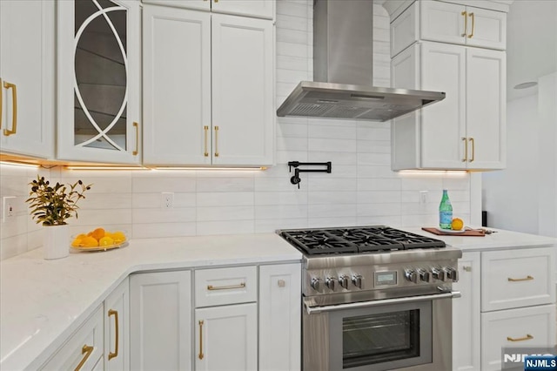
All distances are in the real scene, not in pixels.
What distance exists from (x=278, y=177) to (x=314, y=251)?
0.80 metres

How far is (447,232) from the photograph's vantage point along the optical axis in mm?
2188

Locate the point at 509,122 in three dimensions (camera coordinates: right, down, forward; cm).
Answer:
(460, -126, 591)

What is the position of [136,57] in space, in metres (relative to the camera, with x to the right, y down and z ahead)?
(-0.80, -0.72, 1.68)

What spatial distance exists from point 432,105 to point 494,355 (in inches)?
68.5

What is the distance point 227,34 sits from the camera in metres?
1.82

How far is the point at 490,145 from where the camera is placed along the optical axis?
232cm

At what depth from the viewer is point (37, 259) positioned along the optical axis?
1475 millimetres

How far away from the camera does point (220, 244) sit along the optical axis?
6.03 feet

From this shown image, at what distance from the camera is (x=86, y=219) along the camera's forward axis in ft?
6.34

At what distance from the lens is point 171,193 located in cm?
207

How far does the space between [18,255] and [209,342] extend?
3.54 feet

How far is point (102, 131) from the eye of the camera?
61.0 inches

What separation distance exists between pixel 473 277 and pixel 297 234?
3.75 feet

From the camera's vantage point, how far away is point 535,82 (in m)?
4.66

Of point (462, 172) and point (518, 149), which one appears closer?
point (462, 172)

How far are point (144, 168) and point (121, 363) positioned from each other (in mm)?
1132

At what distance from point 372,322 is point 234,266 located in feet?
2.81

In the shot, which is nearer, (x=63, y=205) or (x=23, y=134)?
(x=23, y=134)

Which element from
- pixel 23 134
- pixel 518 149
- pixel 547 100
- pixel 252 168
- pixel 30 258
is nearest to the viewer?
pixel 23 134

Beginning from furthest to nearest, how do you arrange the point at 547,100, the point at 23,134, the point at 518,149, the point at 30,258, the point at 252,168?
the point at 518,149 > the point at 547,100 > the point at 252,168 > the point at 30,258 > the point at 23,134

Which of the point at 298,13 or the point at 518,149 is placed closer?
the point at 298,13

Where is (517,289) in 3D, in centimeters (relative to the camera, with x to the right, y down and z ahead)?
(157, 68, 195)
